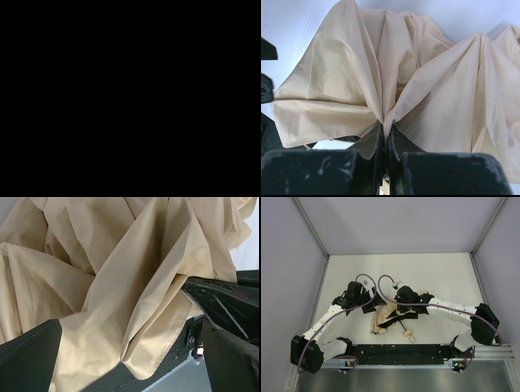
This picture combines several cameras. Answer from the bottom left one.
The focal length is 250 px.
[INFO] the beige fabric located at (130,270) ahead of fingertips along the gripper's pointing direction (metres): 0.037
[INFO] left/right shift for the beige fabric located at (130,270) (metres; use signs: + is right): +0.001
